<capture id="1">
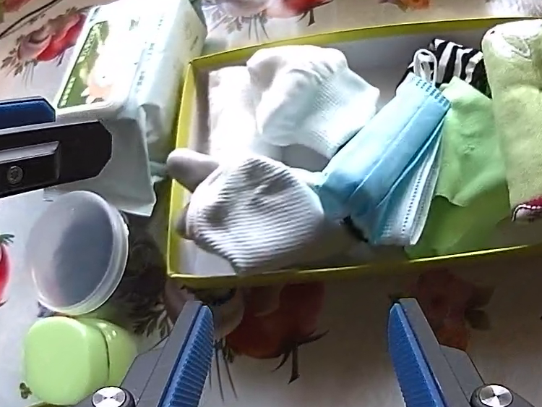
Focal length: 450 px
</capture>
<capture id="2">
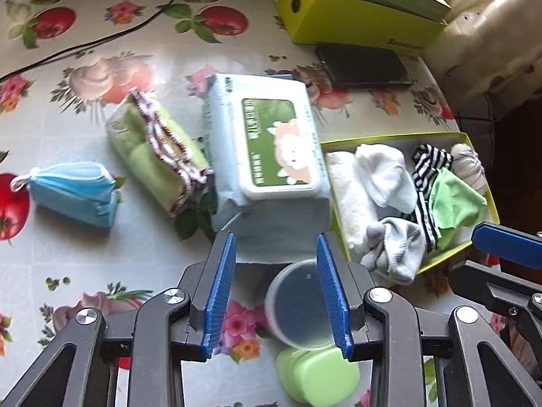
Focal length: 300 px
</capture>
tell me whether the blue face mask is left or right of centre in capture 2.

left

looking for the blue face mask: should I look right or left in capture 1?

right

